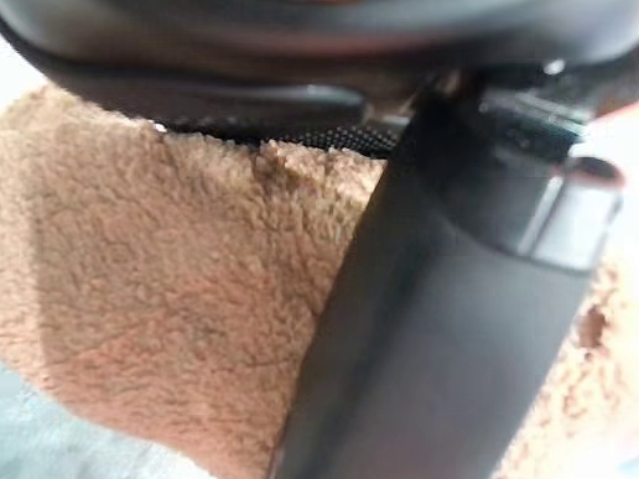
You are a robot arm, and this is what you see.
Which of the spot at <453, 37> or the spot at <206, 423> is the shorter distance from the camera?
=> The spot at <453, 37> is nearer the lens.
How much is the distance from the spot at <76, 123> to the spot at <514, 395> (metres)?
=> Roughly 0.100 m.
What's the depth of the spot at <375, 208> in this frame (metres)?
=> The spot at <375, 208> sits about 0.066 m away.
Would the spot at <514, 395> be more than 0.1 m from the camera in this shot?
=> No
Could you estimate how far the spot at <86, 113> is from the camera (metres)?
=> The spot at <86, 113> sits about 0.081 m away.
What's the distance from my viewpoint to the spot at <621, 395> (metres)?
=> 0.079 m.
